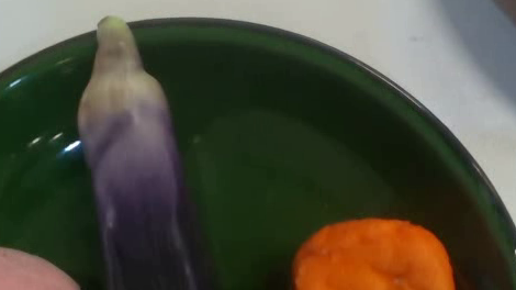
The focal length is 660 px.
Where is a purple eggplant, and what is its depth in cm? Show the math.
Pixel: (141, 199)
Endpoints: (94, 194), (180, 179)
Apparent size = √((180 - 94)² + (194 - 179)²) = 87 px
Physical size ≈ 2.8 cm
Depth = focal length × physical size / apparent size = 660 × 2.8 / 87 = 21.2 cm
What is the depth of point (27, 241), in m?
0.24
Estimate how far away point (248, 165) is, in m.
0.24
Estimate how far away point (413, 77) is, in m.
0.24
